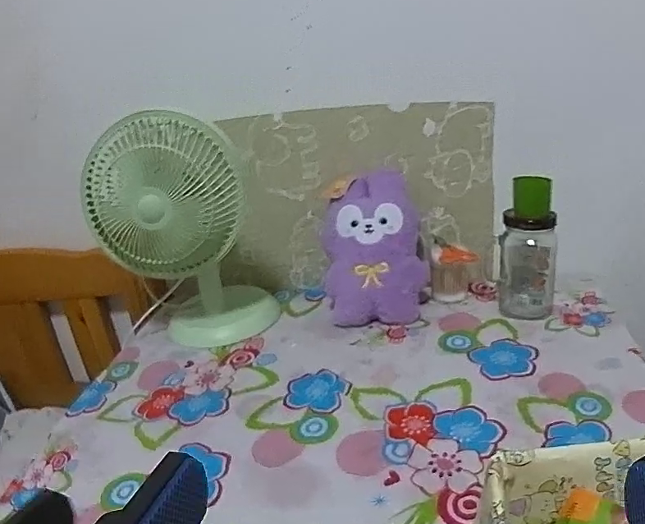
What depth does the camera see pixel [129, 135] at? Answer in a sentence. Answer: Its depth is about 55.6 cm.
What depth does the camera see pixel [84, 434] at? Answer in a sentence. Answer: Its depth is about 52.1 cm.
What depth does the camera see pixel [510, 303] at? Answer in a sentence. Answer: Its depth is about 64.2 cm.
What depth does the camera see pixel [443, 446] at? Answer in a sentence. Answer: Its depth is about 43.3 cm.
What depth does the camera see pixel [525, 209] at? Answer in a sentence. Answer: Its depth is about 60.0 cm.
